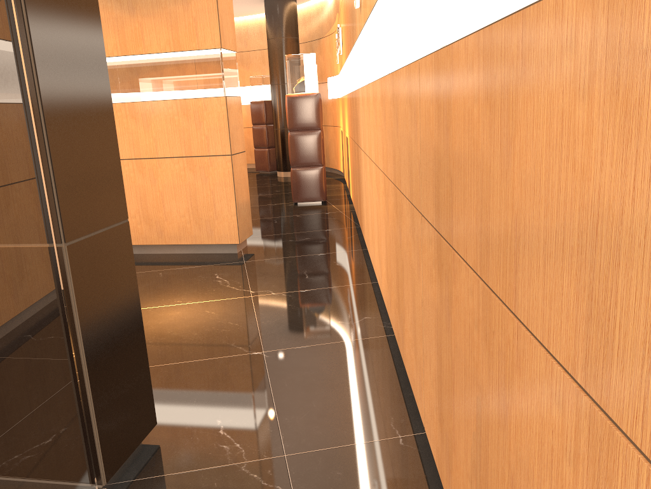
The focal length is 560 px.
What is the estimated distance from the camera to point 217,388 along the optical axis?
2770 mm

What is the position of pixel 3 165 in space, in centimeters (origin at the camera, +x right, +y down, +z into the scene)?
(-87, -21, 153)

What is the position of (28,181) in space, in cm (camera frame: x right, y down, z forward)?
(-87, -19, 165)

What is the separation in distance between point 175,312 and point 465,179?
2.95 metres

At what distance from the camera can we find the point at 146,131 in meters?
5.20

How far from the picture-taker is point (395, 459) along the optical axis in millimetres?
2145

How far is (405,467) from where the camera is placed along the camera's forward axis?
2.09 metres

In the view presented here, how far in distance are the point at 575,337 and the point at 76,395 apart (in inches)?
65.4

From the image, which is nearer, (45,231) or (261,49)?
(45,231)

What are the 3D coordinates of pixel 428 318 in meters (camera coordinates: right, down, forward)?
(0.35, 0.25, 1.92)

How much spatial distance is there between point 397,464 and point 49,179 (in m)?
1.57

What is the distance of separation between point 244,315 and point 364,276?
3.71ft

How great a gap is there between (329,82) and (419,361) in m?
9.38

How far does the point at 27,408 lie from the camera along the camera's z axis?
158cm

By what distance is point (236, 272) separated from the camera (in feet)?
15.6

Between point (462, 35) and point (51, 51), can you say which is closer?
point (462, 35)

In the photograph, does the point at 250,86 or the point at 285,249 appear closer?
the point at 285,249

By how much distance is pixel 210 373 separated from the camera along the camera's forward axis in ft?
9.64

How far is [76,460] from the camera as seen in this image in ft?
6.09

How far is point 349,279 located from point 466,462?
2.94 meters

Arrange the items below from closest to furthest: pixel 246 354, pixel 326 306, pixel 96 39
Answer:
pixel 96 39 → pixel 246 354 → pixel 326 306

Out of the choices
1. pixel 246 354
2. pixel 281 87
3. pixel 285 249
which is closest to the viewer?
pixel 246 354

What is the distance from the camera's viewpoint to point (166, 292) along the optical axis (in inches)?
170
